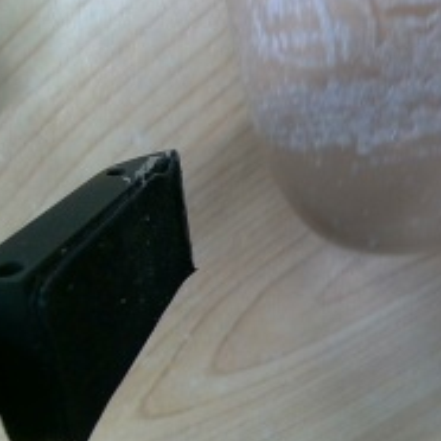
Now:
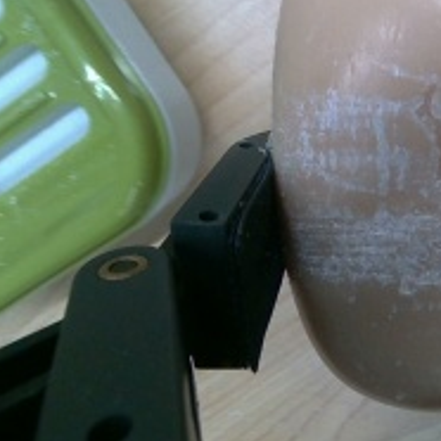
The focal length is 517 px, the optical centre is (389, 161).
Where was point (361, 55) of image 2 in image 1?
moved
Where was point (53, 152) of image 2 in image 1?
out of view
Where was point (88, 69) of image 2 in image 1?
out of view
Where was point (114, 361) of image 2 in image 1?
on the gripper
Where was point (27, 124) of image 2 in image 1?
out of view
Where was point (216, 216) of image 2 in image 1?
on the gripper
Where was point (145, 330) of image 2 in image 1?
on the gripper
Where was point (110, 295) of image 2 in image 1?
on the gripper
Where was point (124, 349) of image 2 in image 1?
on the gripper
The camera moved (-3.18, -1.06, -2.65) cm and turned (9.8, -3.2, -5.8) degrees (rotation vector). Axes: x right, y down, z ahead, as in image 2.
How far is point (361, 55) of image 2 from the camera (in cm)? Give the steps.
Match in image 1: it moved, so can't triangulate
Estimated depth ≈ 7.0 cm
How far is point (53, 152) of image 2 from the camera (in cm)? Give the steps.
Match in image 1: out of view, so can't triangulate
Estimated depth ≈ 13.4 cm
